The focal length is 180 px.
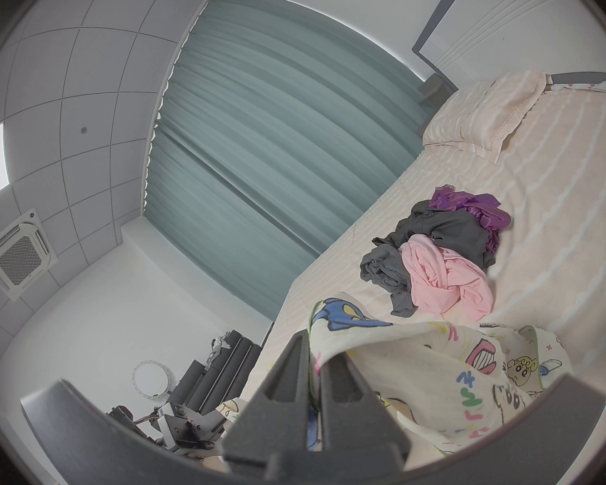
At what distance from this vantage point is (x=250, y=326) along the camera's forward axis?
2550mm

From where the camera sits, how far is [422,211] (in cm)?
42.4

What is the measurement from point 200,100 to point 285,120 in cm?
97.9

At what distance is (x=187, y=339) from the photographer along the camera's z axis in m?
2.165

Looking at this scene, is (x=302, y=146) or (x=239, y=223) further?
(x=239, y=223)

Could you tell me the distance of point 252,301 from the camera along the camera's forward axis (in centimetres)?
266.5

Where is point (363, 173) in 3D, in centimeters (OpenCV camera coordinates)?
(49.4, -55.8, 137.8)

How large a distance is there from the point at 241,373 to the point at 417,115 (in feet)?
10.826

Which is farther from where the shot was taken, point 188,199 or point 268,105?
point 188,199

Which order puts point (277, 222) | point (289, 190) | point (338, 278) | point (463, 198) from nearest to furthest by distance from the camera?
point (463, 198), point (338, 278), point (289, 190), point (277, 222)

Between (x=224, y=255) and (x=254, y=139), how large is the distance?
1.520 meters

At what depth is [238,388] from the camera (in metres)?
1.836

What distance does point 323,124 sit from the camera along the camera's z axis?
1.266 metres

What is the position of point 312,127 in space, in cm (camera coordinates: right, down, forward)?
(6.9, -92.2, 129.9)

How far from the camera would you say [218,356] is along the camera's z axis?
200.3 centimetres

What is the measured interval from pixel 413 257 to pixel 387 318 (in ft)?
0.592

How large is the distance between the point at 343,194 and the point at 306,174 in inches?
14.34

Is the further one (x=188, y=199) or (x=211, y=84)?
(x=188, y=199)

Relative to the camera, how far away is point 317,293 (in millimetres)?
986

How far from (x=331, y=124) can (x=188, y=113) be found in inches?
59.57

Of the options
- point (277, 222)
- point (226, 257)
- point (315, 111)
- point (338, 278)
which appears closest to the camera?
point (338, 278)

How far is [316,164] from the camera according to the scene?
1.444m

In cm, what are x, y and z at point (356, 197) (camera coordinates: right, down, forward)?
(46.0, -38.5, 148.9)
